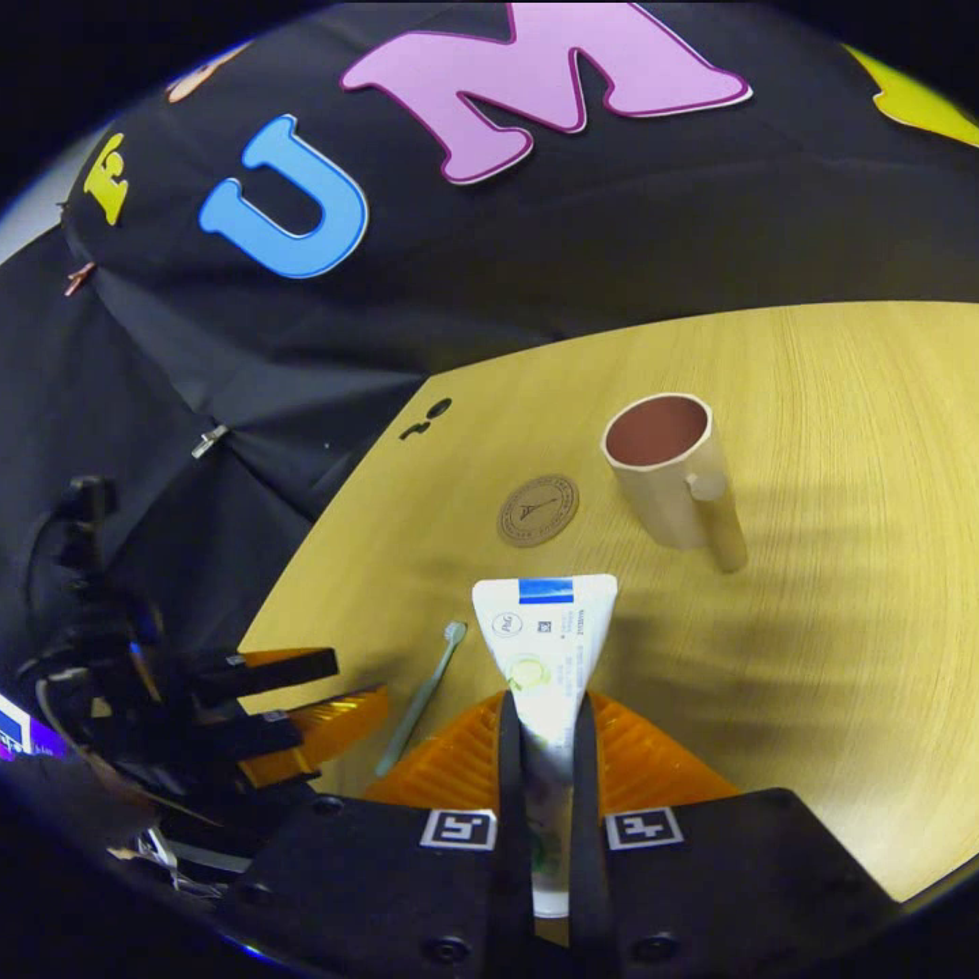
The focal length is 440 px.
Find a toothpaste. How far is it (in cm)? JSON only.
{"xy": [544, 653], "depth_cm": 13.6}
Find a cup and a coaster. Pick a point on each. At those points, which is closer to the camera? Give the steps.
Cup: at (661, 471), depth ≈ 26.0 cm
Coaster: at (536, 511), depth ≈ 43.5 cm
Compare the depths: 26.0 < 43.5
Closer: cup
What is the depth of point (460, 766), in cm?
9.1
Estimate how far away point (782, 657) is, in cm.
22.3
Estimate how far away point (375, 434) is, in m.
1.013
